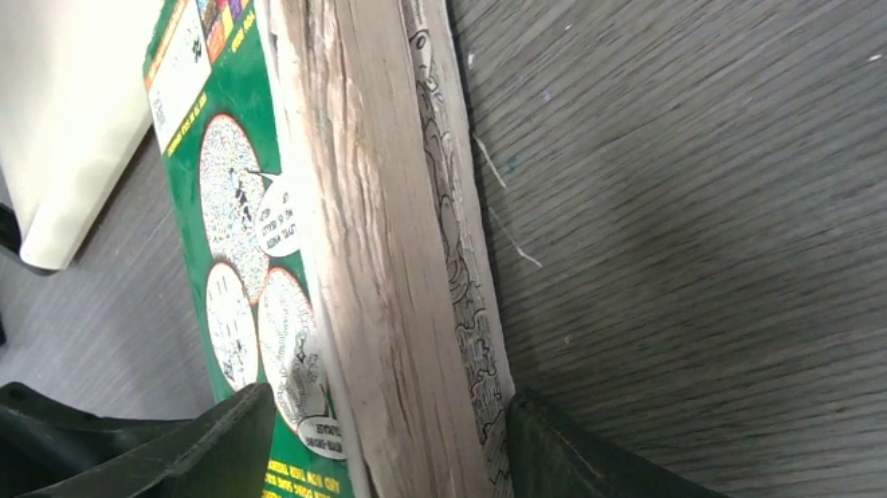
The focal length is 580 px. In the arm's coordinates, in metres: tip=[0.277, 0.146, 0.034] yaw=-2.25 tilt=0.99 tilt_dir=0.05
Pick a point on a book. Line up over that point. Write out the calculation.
Book: pixel (307, 101)
Where the gripper would land: (386, 399)
Gap right in the image ≈ -0.002 m
Gap up in the image ≈ 0.071 m
Image right, in the arm's axes = (cos(yaw), sin(yaw)) = (cos(-2.25), sin(-2.25)) = (-0.628, -0.778)
Image up, in the arm's axes = (-sin(yaw), cos(yaw)) = (0.778, -0.628)
Move = gap right * image right + gap up * image up = -0.002 * (-0.628, -0.778) + 0.071 * (0.778, -0.628) = (0.056, -0.043) m
Goal = tip + move = (0.277, 0.146) + (0.056, -0.043) = (0.333, 0.103) m
Distance to move = sqrt(0.056^2 + (-0.043)^2) = 0.071 m
Lined up before moving (within 0.02 m)? 0.071 >= 0.02, so no
